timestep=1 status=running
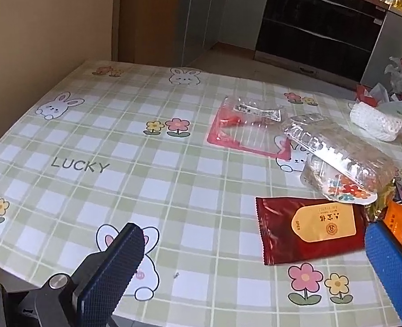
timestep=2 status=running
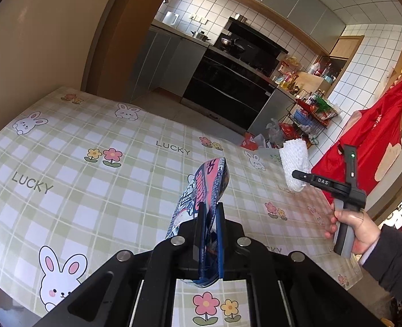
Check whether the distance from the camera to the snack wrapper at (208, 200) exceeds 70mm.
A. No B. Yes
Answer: B. Yes
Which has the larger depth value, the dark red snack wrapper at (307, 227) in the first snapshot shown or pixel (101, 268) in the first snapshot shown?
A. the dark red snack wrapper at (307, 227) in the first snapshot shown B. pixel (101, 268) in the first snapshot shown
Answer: A. the dark red snack wrapper at (307, 227) in the first snapshot shown
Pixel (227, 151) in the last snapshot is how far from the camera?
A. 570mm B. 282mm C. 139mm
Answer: A. 570mm
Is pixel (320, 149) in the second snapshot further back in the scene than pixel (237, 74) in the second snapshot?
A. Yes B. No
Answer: B. No
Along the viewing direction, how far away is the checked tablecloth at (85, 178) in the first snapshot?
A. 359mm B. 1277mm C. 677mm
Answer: A. 359mm
